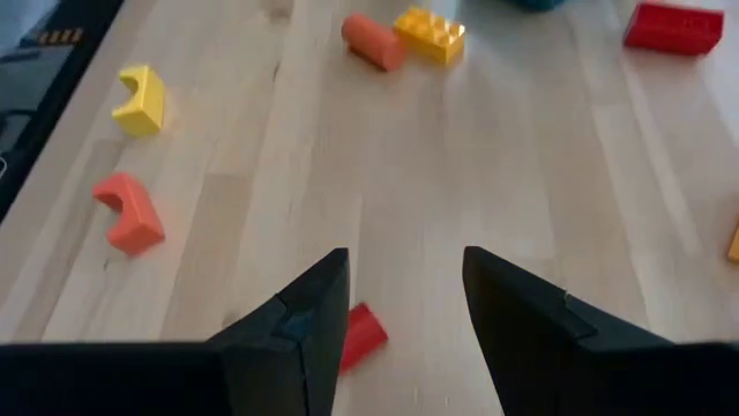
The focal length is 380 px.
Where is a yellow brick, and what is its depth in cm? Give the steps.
Location: (432, 35)
Edges: (397, 19), (463, 49)
Apparent size = sqrt((463 - 397)^2 + (49 - 19)^2) = 72 px
True size: about 7.0 cm
Distance = focal length * true size / apparent size = 380 * 7.0 / 72 = 36.9 cm
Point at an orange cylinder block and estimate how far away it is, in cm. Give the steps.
Location: (373, 41)
Edges: (344, 23), (403, 59)
Apparent size = sqrt((403 - 344)^2 + (59 - 23)^2) = 69 px
True size: about 6.8 cm
Distance = focal length * true size / apparent size = 380 * 6.8 / 69 = 37.4 cm
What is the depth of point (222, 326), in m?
0.267
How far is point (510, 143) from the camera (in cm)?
30.7
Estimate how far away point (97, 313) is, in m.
0.283
